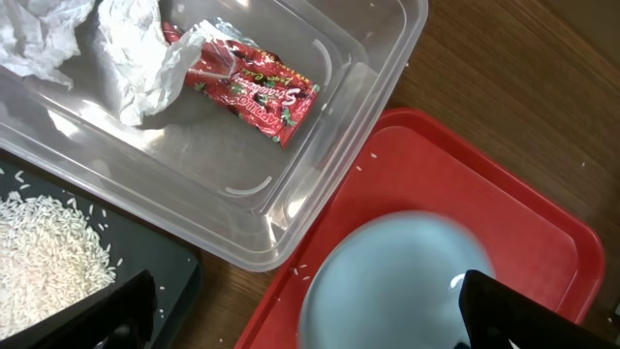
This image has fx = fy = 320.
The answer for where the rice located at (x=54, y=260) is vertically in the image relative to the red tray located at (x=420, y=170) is down.
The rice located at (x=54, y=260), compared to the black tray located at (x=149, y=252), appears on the left side in the image.
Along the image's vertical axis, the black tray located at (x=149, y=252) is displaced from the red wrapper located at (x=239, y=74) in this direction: down.
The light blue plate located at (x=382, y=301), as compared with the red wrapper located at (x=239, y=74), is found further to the right in the image.
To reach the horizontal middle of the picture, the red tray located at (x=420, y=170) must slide left.
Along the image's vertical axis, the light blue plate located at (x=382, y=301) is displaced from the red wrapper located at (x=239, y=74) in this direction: down.
